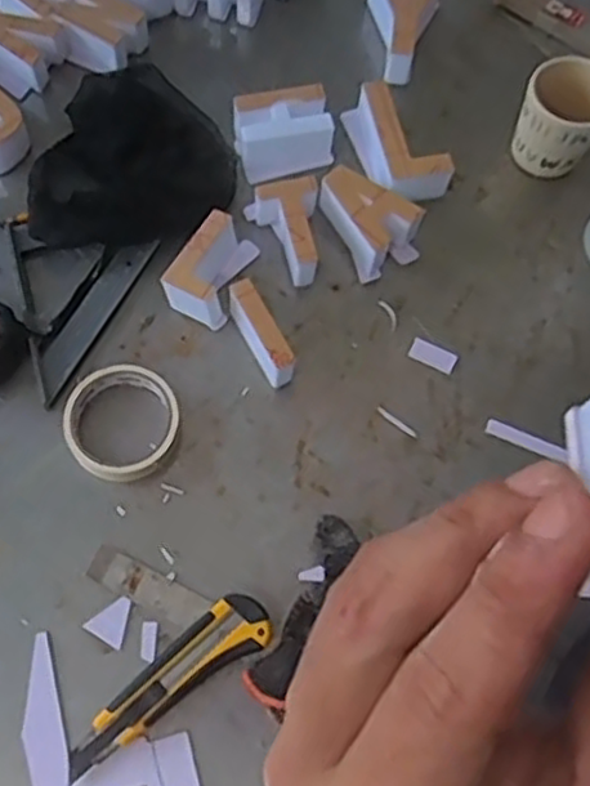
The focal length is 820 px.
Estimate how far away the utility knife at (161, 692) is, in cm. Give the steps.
Edge pixels: (69, 754), (267, 611)
Actual size across the view ≈ 16.9 cm
Size in the image = √((267 - 69)² + (754 - 611)²) = 244 px
Distance = focal length · actual size / size in the image = 820 · 16.9 / 244 = 56.8 cm
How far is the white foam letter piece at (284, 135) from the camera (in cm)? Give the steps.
Edge pixels: (234, 146), (333, 121)
Actual size across the view ≈ 9.4 cm
Size in the image = √((333 - 234)² + (146 - 121)²) = 102 px
Distance = focal length · actual size / size in the image = 820 · 9.4 / 102 = 75.6 cm
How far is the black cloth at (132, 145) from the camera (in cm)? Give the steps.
Edge pixels: (28, 175), (237, 175)
Actual size across the view ≈ 19.4 cm
Size in the image = 237 - 28 = 209 px
Distance = focal length · actual size / size in the image = 820 · 19.4 / 209 = 76.1 cm
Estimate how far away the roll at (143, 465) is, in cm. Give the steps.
Edge pixels: (121, 364), (121, 483)
Actual size across the view ≈ 9.4 cm
Size in the image = 483 - 364 = 119 px
Distance = focal length · actual size / size in the image = 820 · 9.4 / 119 = 64.8 cm
